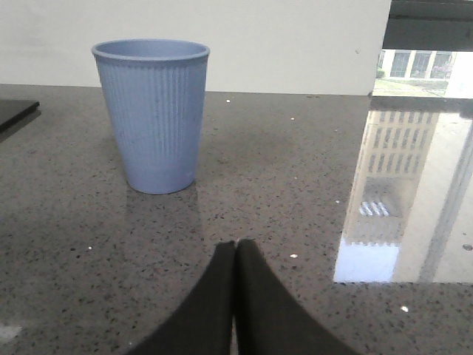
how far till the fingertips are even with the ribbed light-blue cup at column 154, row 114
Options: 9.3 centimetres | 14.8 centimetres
14.8 centimetres

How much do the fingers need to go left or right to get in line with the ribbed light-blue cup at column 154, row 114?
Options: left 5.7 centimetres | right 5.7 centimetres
left 5.7 centimetres

